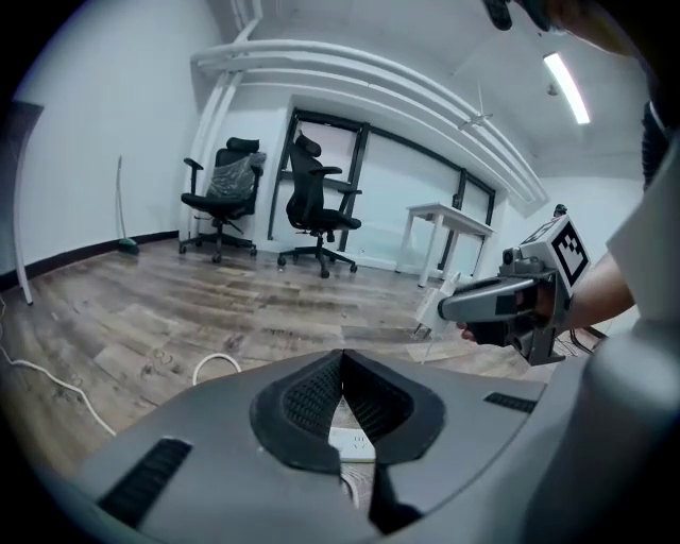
Between point [218, 313] and point [329, 185], which is further from where the shot was taken?
=> point [329, 185]
Roughly how far is point [214, 313] from point [385, 201] in the actual scene?
=> 2.2 meters
Depth reading at point [385, 201]?
=> 2.1 meters
Give the depth of point [261, 134] relative to the camera.
=> 1.3 meters
Is point [214, 313] farther from the camera than point [281, 227], or is it the other way around?
=> point [281, 227]
how far is it point [218, 313] to point [261, 134]
=> 1.9 meters
Point [295, 334] is how far from the camera?
=> 0.5 meters
